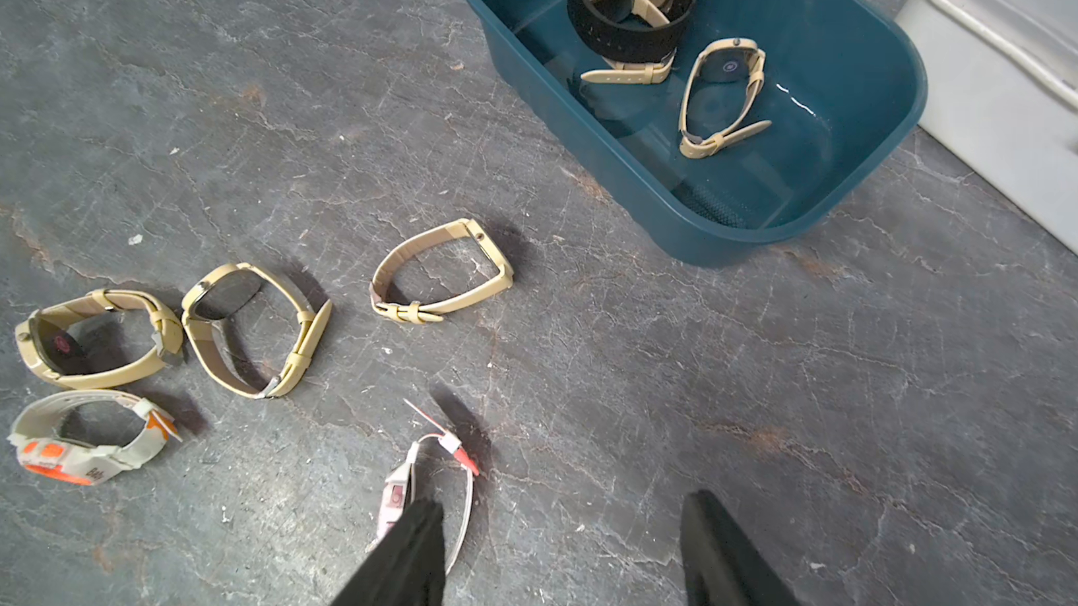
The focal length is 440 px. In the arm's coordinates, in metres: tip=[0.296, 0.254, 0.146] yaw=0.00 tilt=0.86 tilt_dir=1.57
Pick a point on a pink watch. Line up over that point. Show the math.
Pink watch: at (427, 485)
Where the gripper would land: (558, 502)
Gap right in the picture ≈ -0.066 m
Gap up in the picture ≈ 0.007 m
Picture right, in the arm's axes = (cos(yaw), sin(yaw)) = (cos(0.00), sin(0.00)) = (1.000, 0.000)
Picture up, in the arm's axes = (-sin(yaw), cos(yaw)) = (0.000, 1.000)
Move = gap right × picture right + gap up × picture up = -0.066 × (1.000, 0.000) + 0.007 × (0.000, 1.000) = (-0.066, 0.007) m
Target = tip + move = (0.296, 0.254) + (-0.066, 0.007) = (0.230, 0.261) m
Distance to move = √((-0.066)² + 0.007²) = 0.066 m
Lined up already (within 0.02 m)? 0.066 ≥ 0.02, so no
